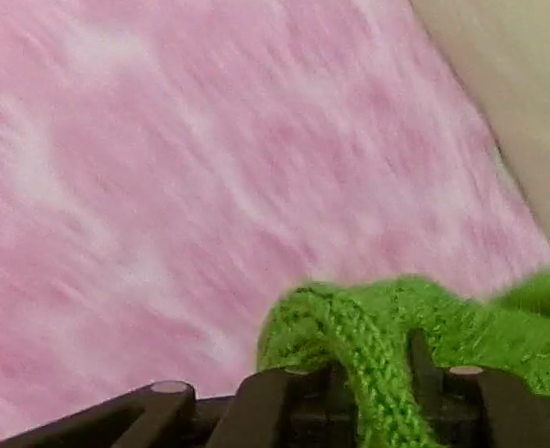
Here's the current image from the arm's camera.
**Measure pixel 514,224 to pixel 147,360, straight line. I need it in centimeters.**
36.2 cm

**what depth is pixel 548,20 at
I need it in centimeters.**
51.4 cm

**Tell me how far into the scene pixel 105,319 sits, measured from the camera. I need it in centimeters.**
38.6 cm

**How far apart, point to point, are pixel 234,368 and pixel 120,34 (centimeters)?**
28.4 cm

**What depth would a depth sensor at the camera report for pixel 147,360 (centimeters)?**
38.4 cm

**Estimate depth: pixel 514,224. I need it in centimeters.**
55.1 cm

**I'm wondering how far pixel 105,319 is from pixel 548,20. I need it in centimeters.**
46.3 cm

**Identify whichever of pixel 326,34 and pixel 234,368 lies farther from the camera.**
pixel 326,34

